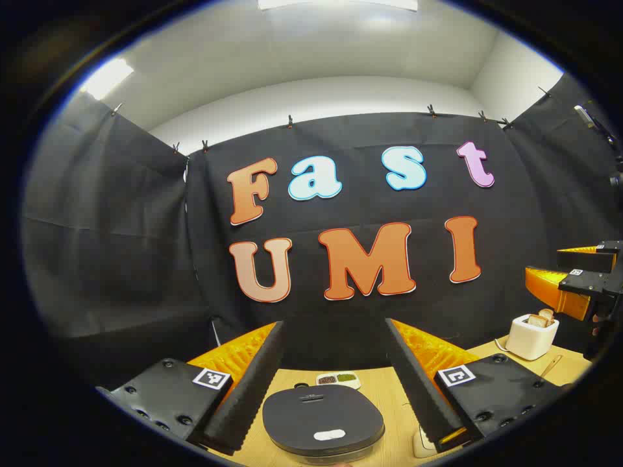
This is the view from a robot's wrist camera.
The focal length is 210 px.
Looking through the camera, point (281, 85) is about 118.0 centimeters away.
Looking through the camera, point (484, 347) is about 49.6 centimeters away.
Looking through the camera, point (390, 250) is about 68.9 centimeters away.
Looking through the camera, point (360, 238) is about 73.7 centimeters away.
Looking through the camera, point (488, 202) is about 57.6 centimeters away.
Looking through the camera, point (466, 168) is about 63.2 centimeters away.
